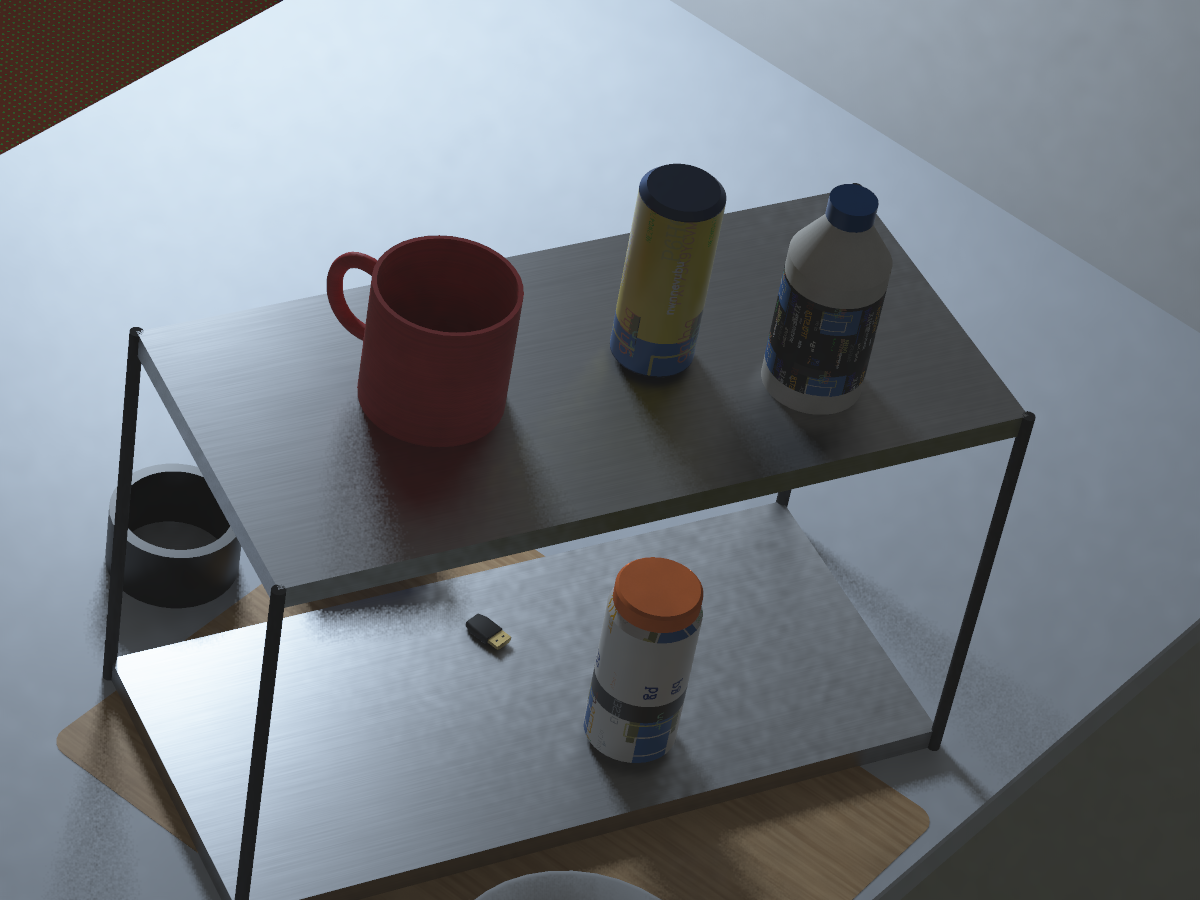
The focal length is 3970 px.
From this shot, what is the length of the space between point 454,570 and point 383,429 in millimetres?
371

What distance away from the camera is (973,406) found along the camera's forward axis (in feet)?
8.11

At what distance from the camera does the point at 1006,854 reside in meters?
3.47

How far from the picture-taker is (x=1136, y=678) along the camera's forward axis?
2.76m

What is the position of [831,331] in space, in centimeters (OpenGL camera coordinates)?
(14.0, 7.2, -239.8)

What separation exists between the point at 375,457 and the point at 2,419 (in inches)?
20.07

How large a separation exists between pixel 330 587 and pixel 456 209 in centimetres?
77.9

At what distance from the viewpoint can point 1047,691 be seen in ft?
8.96

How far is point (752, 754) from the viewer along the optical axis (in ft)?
8.61

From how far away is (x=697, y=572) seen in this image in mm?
2744

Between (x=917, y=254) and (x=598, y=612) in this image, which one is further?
(x=917, y=254)

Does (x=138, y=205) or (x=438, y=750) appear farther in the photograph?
(x=138, y=205)

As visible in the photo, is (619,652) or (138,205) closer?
(619,652)

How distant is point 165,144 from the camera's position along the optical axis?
302.8cm

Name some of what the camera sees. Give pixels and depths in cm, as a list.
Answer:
- mug (433, 337): 231.6 cm
- plug (487, 631): 266.4 cm

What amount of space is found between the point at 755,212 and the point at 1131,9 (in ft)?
1.60

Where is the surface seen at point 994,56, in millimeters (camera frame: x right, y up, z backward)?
(303, 302, -3045)

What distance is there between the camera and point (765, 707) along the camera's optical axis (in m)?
2.66
